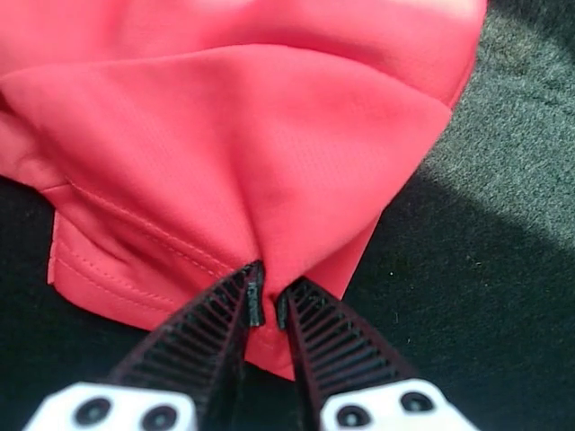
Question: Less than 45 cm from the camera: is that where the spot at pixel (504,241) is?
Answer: Yes

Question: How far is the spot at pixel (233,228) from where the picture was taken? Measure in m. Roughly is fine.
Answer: It's 0.14 m away.

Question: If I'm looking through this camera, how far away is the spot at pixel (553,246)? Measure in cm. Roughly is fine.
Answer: I'd say 19 cm.

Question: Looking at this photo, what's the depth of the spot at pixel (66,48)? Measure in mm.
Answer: Roughly 146 mm from the viewpoint.

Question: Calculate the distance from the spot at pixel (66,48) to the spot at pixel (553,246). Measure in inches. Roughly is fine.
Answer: Estimated: 9 in.

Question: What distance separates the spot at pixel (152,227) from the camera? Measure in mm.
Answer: Roughly 146 mm.

